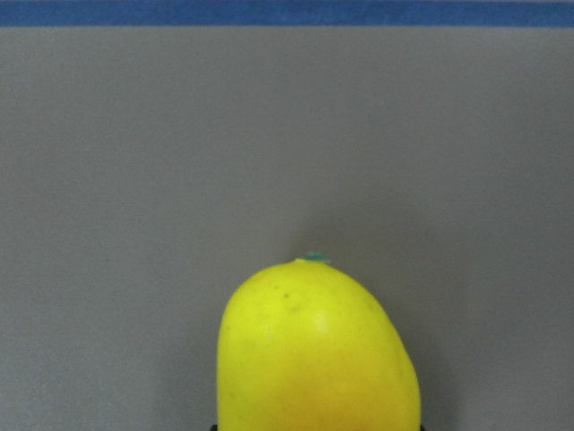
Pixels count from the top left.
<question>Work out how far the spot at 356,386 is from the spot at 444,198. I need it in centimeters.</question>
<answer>8.2 cm</answer>
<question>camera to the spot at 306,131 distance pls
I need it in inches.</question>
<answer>6.2 in</answer>
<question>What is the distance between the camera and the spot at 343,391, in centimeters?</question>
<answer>11.0 cm</answer>
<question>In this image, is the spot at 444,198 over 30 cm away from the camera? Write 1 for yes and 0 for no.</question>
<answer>0</answer>
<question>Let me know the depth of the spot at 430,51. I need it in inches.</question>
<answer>6.1 in</answer>
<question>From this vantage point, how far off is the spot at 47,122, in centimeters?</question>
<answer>15.8 cm</answer>
